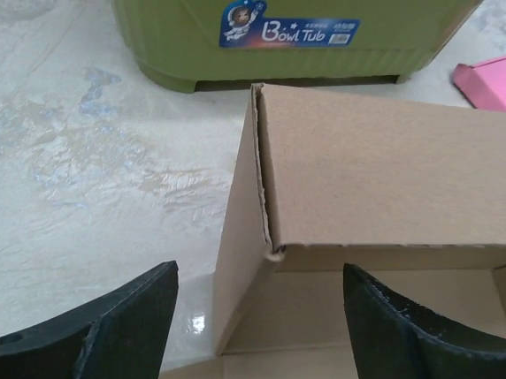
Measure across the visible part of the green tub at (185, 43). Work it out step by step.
True size ≈ 30.6 cm
Edges: (128, 46), (442, 46)
Size in pixels = 442 - 128 = 314 px
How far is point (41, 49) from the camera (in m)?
0.314
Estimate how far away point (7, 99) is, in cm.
28.5
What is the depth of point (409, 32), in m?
0.317
